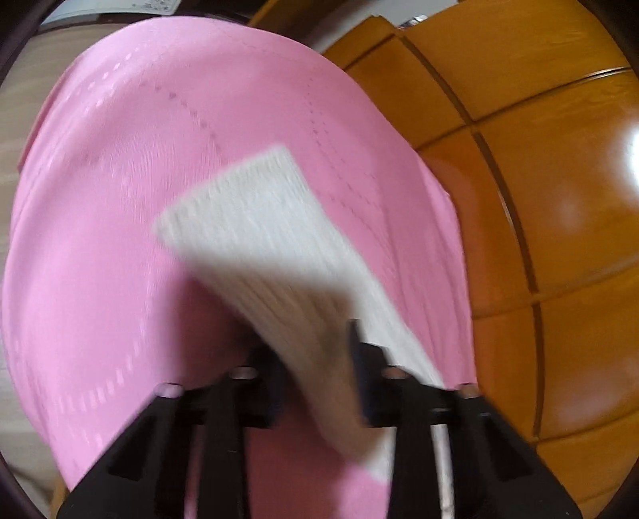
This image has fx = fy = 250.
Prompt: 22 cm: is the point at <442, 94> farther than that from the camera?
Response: yep

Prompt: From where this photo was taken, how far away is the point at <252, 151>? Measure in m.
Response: about 0.148 m

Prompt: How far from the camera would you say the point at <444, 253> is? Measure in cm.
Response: about 39.4 cm

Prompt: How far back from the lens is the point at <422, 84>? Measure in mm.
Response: about 459 mm

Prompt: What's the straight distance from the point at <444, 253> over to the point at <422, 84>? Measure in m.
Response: about 0.452 m

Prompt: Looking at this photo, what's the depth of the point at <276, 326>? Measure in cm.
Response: about 11.6 cm

